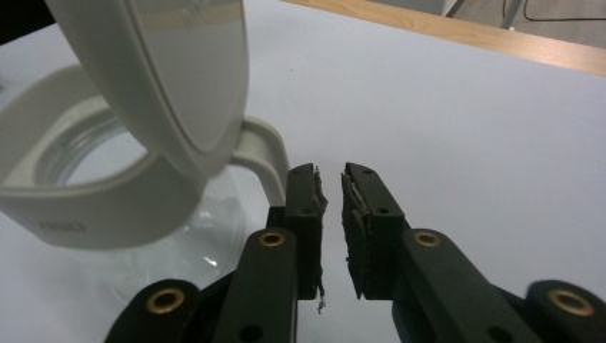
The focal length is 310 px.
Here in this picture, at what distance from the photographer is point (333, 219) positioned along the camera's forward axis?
197 mm

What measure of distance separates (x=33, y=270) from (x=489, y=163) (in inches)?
11.98

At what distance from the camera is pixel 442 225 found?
0.19 metres

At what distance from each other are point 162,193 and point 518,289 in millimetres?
180

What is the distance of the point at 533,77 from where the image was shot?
0.913ft

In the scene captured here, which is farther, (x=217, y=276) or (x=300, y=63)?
(x=300, y=63)

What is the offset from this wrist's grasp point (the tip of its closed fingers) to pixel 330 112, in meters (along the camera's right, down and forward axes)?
(0.015, -0.057, 0.152)

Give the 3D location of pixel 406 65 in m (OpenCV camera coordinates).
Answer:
(0.102, -0.104, 0.303)

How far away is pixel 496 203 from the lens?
196 mm

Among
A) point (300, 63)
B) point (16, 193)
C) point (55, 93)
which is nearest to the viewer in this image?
point (16, 193)

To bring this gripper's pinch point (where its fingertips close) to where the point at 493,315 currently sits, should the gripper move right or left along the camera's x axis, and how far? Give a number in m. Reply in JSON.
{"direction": "right", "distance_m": 0.022}

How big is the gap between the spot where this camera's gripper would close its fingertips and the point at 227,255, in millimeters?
101

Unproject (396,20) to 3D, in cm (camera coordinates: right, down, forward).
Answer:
(12.4, -19.8, 40.7)

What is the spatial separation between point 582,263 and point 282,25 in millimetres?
354

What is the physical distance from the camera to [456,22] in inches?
15.58

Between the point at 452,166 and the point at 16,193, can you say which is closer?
the point at 16,193

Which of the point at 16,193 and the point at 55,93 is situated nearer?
the point at 16,193

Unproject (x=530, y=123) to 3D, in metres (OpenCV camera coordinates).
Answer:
(0.179, -0.037, 0.241)

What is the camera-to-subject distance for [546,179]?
206 mm

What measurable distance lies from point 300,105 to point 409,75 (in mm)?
109

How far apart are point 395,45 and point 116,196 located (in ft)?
1.03

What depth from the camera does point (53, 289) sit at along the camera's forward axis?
18.0cm

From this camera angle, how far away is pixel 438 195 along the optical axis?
20.3 centimetres

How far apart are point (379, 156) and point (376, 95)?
74 mm

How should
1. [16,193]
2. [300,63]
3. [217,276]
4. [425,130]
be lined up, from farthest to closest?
[300,63] > [425,130] > [217,276] > [16,193]

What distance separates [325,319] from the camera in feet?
0.53

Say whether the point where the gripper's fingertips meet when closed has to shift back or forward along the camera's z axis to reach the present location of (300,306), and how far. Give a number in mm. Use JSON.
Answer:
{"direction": "forward", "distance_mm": 53}
